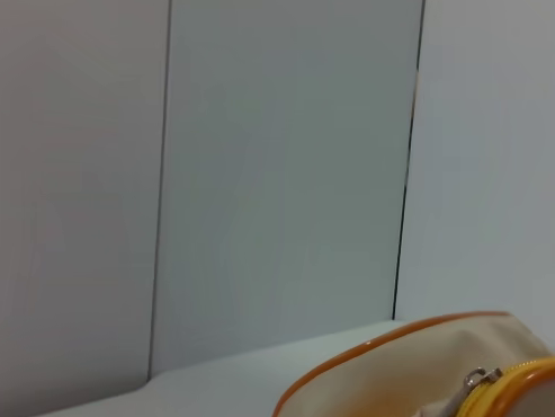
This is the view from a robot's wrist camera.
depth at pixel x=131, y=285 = 54 centimetres
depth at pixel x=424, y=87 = 86 centimetres
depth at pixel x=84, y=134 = 49 centimetres
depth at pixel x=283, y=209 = 68 centimetres
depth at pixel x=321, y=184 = 73 centimetres
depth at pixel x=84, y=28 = 49 centimetres
